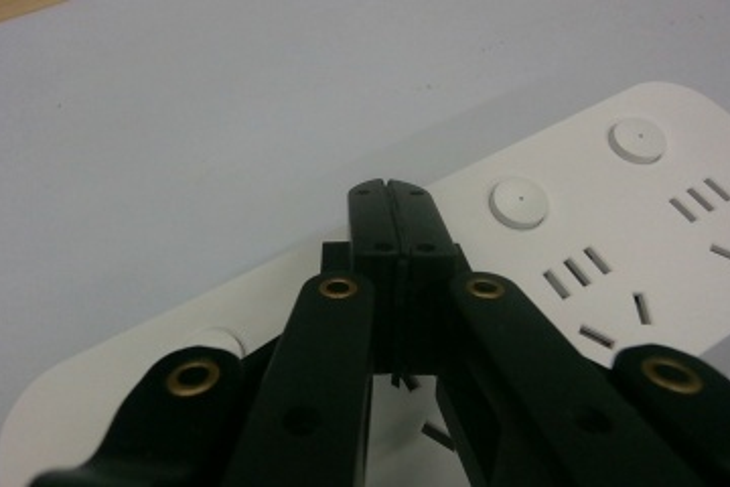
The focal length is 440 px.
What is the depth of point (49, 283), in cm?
14.0
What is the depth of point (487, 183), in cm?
12.0
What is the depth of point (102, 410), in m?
0.094
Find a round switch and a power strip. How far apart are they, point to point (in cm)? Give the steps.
Round switch: at (520, 197), depth: about 11.6 cm
Power strip: at (623, 212), depth: about 11.5 cm
Gap across the image: about 2.7 cm
Depth gap = 11.6 - 11.5 = 0.1 cm
Distance = sqrt(gap across the image^2 + depth gap^2) = sqrt(2.7^2 + 0.1^2) = 2.7 cm
